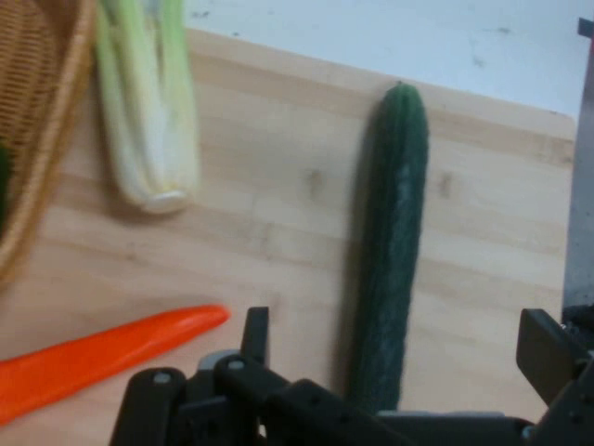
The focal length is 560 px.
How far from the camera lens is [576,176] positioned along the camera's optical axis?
436mm

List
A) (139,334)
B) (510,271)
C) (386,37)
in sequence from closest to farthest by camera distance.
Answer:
(139,334) < (510,271) < (386,37)

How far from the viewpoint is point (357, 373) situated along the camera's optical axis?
35.0cm

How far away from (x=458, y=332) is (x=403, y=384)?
2.07 inches

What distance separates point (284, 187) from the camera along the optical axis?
1.328 feet

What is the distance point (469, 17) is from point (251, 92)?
0.627ft

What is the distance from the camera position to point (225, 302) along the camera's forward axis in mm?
380

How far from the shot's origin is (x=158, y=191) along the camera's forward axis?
1.176 ft

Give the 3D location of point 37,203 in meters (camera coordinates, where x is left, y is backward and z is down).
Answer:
(0.151, -0.329, -0.011)

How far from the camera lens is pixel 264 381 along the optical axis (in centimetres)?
12.3

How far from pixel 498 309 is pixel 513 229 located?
0.200 ft

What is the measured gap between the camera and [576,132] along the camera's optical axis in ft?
1.452

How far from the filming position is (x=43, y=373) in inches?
13.17

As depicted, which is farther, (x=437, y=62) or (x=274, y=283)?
(x=437, y=62)

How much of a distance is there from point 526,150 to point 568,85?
70 mm

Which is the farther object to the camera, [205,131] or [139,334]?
[205,131]

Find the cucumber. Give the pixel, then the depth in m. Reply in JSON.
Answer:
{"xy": [393, 251], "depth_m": 0.358}

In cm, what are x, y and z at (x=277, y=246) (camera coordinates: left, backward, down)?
(1.4, -39.2, 1.7)

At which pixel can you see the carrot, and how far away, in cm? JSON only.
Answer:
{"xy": [92, 359], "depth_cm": 34.1}
